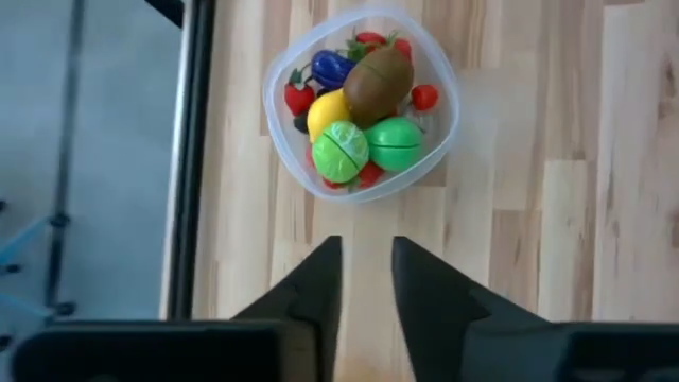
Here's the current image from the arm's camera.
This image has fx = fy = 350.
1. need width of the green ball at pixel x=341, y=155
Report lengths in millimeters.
Somewhere near 51 millimeters.
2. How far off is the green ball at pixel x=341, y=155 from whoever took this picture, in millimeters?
That's 296 millimeters.
